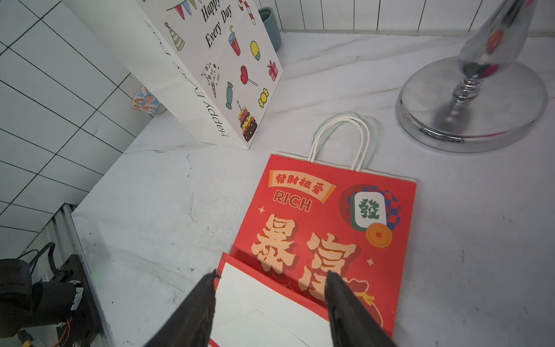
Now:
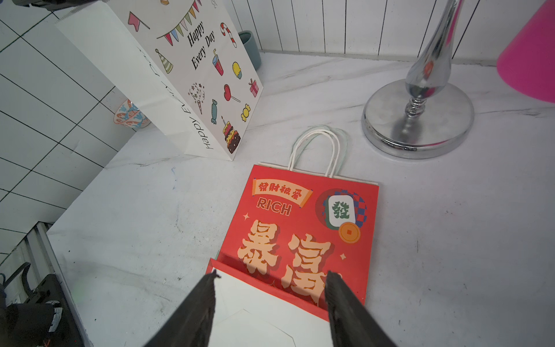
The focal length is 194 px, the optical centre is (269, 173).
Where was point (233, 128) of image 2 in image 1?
[250, 115]
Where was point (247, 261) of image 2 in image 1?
[262, 258]
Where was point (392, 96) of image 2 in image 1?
[438, 77]
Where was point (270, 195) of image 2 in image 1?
[288, 188]
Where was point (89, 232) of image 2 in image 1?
[108, 216]
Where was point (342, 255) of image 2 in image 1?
[369, 260]
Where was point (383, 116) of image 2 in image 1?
[424, 101]
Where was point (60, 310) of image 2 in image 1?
[81, 290]
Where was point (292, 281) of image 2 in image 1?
[311, 284]
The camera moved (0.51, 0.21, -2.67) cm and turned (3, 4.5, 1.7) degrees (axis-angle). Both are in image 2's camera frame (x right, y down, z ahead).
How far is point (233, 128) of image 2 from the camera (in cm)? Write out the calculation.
In image 1: (250, 115)
Lens distortion: small
Corrected for the turn = (250, 115) rotated by (-3, -4.5, -1.7) degrees = (233, 126)
Disparity in y = 126 - 128 = -2 px, too small to triangulate
Estimated depth ≈ 40.1 cm
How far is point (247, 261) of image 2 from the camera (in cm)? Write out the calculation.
In image 1: (262, 258)
Lens distortion: small, but non-square pixels can throw off triangulation
Estimated depth ≈ 29.2 cm
